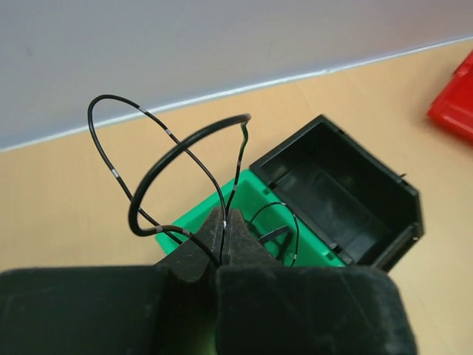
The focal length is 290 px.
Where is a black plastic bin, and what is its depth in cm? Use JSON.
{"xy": [360, 207], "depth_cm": 37.3}
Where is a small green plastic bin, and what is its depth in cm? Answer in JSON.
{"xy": [253, 194], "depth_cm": 31.5}
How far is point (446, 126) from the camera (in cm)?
42.2
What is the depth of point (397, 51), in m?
0.515
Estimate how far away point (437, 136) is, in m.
0.430
